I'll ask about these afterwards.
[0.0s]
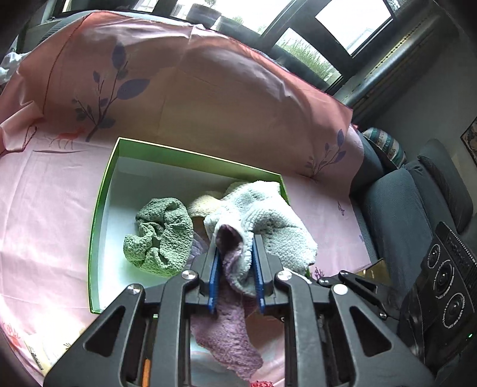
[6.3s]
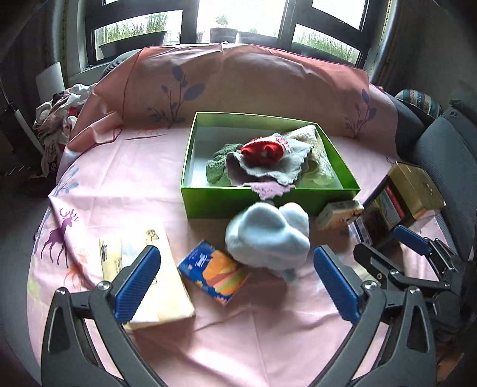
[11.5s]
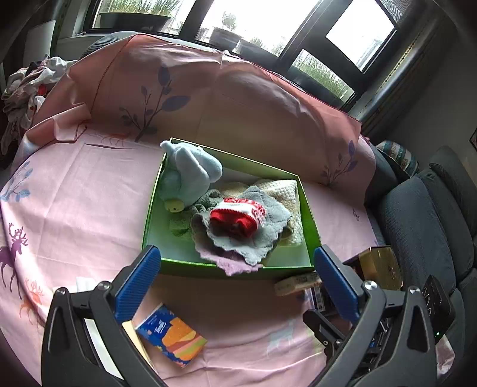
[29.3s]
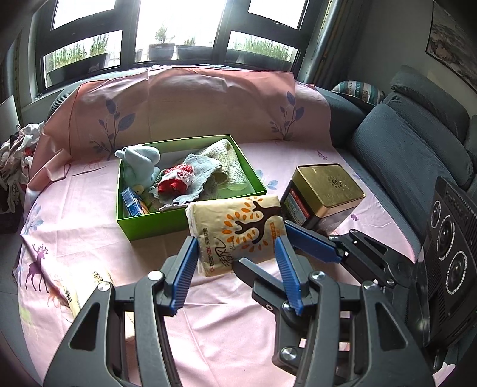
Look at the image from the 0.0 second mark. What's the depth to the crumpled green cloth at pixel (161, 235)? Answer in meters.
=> About 0.199m
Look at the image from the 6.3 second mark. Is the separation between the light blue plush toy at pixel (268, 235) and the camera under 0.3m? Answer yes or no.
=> Yes
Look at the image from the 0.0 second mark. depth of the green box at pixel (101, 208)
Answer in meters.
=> About 0.155m
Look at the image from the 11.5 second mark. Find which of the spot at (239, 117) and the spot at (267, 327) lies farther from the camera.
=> The spot at (239, 117)
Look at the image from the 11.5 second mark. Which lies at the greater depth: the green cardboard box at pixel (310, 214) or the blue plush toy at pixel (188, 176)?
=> The green cardboard box
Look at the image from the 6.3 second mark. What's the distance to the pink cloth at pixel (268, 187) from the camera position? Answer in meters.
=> About 0.214m
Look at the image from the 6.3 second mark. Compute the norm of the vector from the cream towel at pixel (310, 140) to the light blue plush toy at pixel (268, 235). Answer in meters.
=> About 0.218m
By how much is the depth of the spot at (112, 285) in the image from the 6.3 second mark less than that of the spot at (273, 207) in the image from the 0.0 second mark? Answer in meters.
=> 0.064m
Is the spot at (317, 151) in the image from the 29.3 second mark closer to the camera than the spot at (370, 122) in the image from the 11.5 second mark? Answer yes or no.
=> Yes
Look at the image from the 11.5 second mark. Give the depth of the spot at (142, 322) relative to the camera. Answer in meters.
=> About 0.148m
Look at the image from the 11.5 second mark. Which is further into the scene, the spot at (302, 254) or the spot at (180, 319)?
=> The spot at (302, 254)
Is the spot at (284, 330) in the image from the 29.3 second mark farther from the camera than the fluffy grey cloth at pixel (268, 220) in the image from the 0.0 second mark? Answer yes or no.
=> No
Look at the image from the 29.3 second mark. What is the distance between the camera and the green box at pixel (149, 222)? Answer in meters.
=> About 0.269m
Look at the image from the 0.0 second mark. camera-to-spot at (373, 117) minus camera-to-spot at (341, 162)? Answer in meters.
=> About 0.431m
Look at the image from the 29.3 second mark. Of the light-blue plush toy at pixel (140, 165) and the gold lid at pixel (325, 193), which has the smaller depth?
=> The gold lid
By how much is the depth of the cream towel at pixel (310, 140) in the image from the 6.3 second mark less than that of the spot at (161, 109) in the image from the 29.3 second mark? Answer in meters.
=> 0.142m
